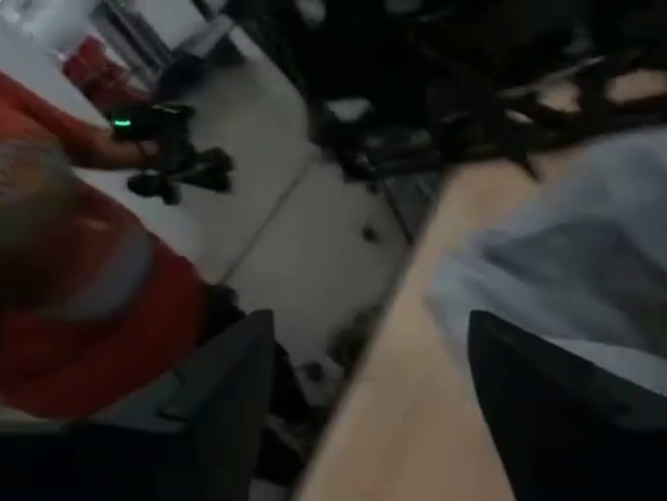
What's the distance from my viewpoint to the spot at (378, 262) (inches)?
73.2 inches

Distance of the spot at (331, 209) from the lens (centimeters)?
237.1 centimeters

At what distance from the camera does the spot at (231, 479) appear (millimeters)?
73 millimeters

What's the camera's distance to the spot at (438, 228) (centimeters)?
75.4 centimeters

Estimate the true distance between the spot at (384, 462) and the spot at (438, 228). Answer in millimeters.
384 millimeters

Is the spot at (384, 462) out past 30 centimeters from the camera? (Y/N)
Y

